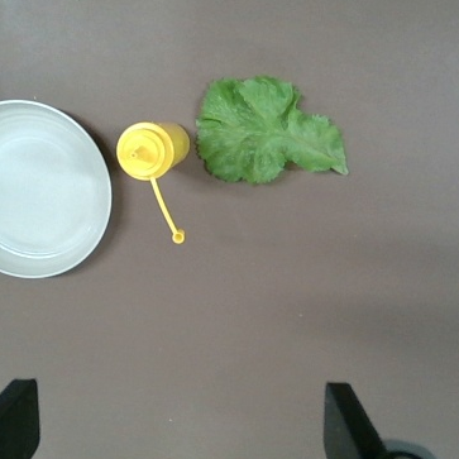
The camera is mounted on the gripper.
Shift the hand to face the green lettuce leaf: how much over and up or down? 0.051 meters right, 0.110 meters up.
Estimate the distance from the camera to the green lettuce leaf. 0.515 meters.
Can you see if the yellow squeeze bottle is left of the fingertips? Yep.
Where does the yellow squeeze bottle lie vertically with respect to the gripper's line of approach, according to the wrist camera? 0.087 meters up.
